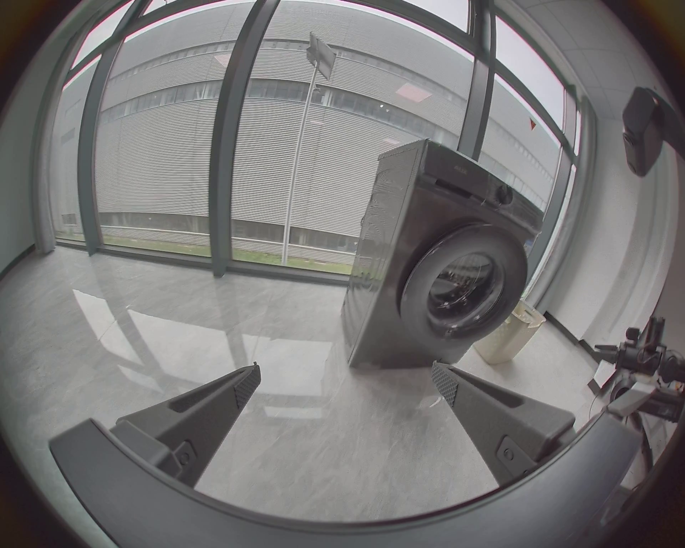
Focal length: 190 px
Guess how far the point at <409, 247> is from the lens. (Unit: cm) 47.6 centimeters.
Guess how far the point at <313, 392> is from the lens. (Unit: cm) 59.8 centimeters.
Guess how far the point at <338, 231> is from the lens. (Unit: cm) 121.4 centimeters.
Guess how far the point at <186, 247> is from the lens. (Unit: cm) 108.8 centimeters.
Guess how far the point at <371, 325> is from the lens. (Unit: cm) 59.4 centimeters.
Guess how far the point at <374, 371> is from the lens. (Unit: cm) 73.8 centimeters.
